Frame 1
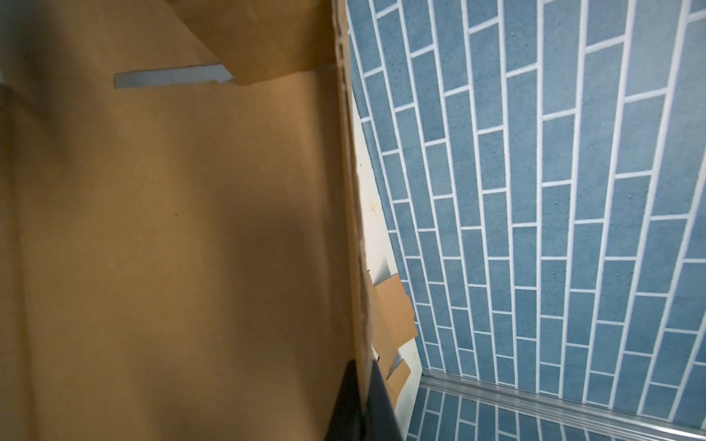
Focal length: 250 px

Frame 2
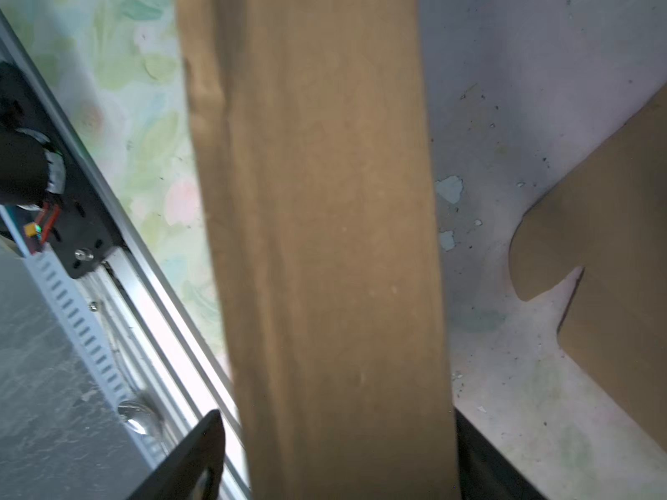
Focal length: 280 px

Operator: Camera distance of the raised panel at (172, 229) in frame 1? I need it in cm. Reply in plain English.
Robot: Roughly 10.8 centimeters from the viewpoint.
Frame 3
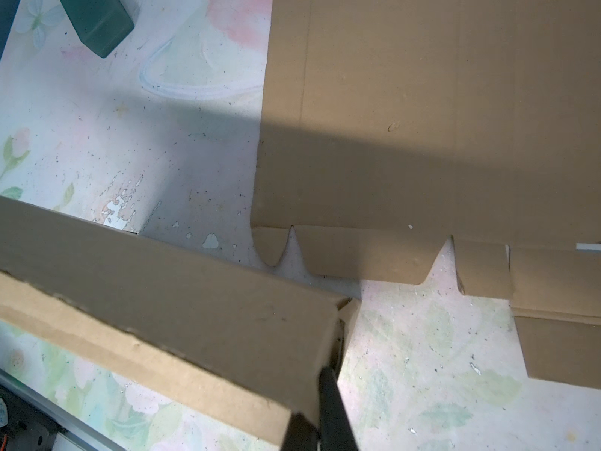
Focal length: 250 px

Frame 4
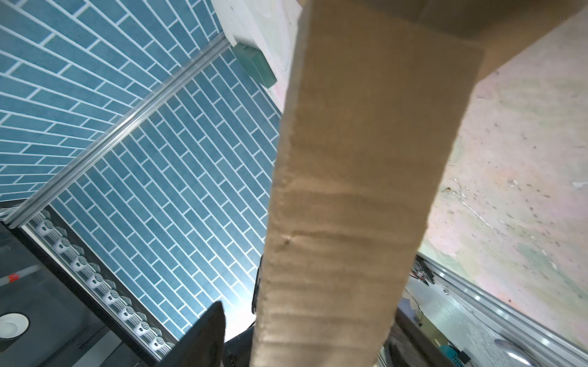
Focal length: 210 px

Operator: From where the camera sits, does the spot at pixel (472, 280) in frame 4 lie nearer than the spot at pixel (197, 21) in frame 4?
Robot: Yes.
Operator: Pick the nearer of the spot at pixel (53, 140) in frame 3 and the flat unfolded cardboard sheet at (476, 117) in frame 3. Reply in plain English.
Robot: It looks like the flat unfolded cardboard sheet at (476, 117) in frame 3 is nearer.
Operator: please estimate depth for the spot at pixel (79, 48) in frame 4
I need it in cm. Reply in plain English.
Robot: I'd say 44.3 centimeters.
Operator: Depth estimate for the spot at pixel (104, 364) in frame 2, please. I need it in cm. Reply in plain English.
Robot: Roughly 28.9 centimeters.
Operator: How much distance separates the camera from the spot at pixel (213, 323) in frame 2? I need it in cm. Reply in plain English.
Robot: I'd estimate 26.2 centimeters.
